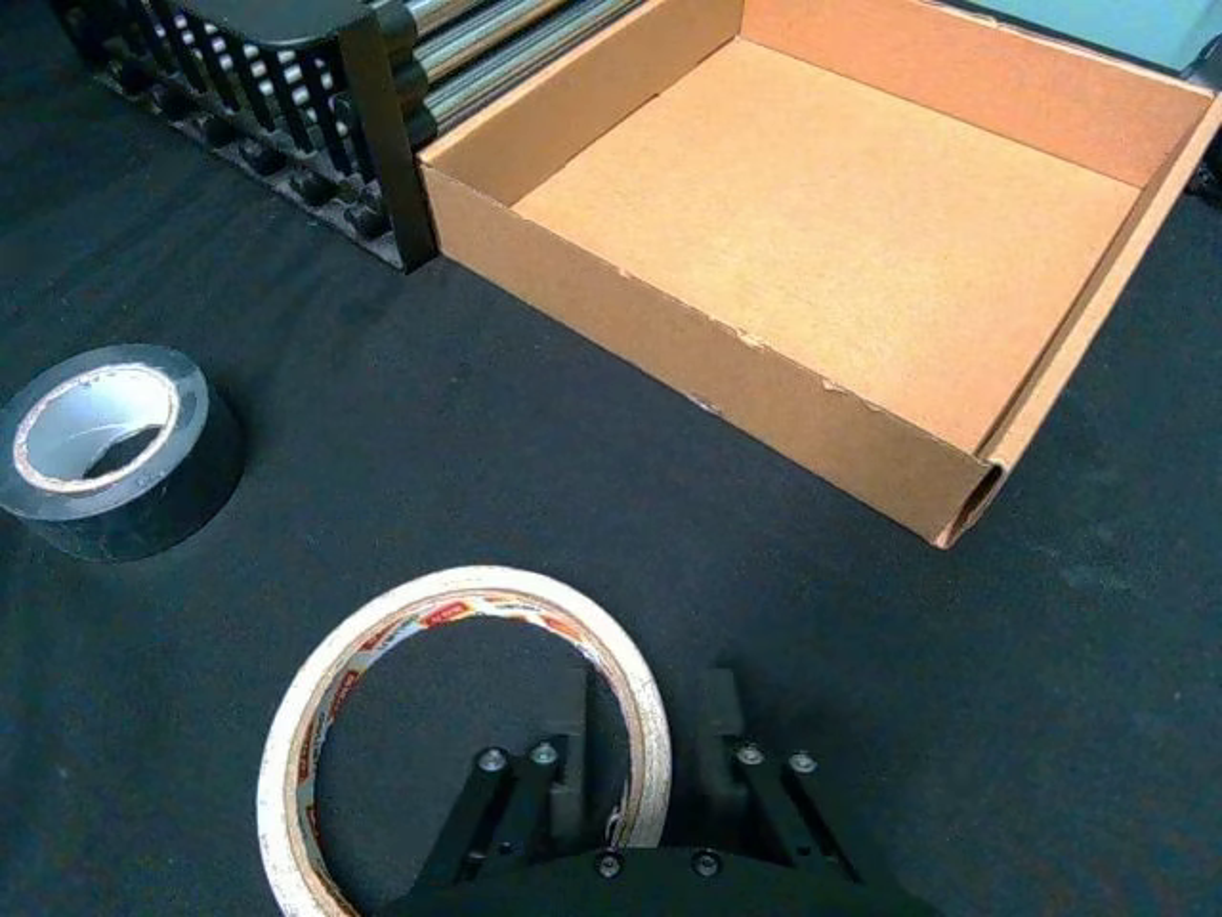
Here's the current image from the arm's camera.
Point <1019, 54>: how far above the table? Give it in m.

0.032 m

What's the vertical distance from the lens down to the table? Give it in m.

0.185 m

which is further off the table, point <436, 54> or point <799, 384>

point <436, 54>

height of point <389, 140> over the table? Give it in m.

0.051 m

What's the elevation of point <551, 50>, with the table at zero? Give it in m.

0.042 m

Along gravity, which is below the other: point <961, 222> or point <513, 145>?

point <961, 222>

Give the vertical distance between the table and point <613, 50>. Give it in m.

0.034 m

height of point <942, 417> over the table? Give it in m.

0.000 m

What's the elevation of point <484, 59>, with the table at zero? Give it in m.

0.050 m

